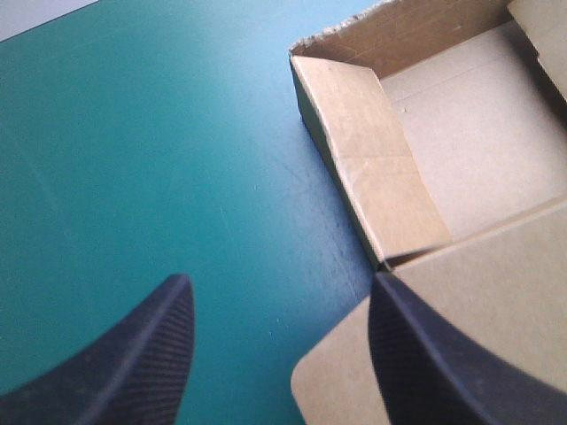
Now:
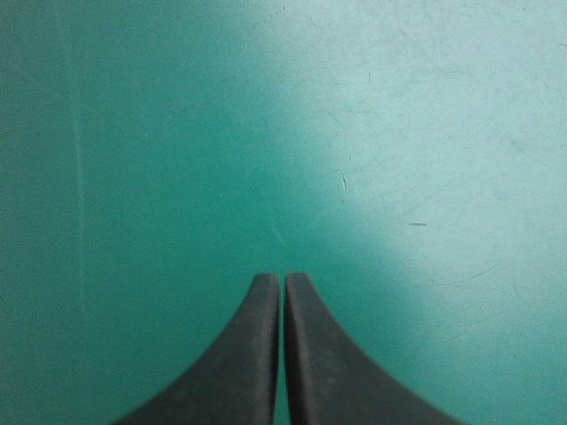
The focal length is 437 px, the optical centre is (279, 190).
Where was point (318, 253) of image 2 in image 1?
out of view
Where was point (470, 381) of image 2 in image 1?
out of view
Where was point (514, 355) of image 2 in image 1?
out of view
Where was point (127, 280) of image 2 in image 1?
out of view
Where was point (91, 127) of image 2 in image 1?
out of view
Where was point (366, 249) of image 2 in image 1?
out of view
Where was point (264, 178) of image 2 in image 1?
out of view
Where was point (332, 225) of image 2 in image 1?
out of view
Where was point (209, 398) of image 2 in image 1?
on the gripper
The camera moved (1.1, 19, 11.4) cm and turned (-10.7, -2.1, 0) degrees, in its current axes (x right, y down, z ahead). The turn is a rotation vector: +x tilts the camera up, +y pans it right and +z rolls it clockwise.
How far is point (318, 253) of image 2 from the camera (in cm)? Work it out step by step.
Match in image 1: out of view, so can't triangulate
Depth ≈ 27.1 cm
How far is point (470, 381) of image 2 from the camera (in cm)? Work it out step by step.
Match in image 1: out of view, so can't triangulate
Depth ≈ 24.6 cm
